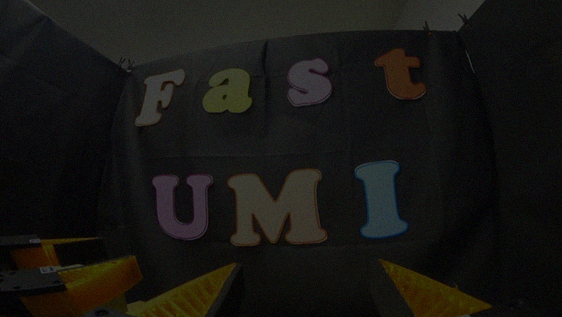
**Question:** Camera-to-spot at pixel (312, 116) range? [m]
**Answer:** 1.064 m

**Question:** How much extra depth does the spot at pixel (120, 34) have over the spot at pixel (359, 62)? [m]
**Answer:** 1.403 m

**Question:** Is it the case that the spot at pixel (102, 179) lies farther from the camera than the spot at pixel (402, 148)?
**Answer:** Yep

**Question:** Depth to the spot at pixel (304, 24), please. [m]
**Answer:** 2.638 m

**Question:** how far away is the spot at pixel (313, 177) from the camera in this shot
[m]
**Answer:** 0.969 m

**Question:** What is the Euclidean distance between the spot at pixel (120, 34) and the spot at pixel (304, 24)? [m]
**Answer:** 2.212 m

